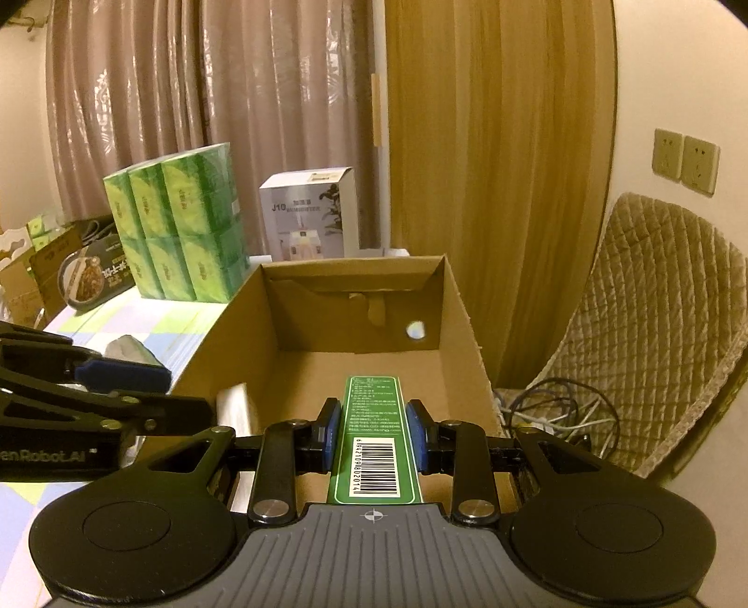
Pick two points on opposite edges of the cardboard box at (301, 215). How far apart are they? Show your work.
Physical size ≈ 15.7 cm
Endpoints: (263, 219), (357, 211)
Size in the image = √((357 − 263)² + (219 − 211)²) = 94 px
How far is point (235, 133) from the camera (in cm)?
128.9
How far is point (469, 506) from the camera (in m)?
0.057
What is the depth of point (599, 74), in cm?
47.7
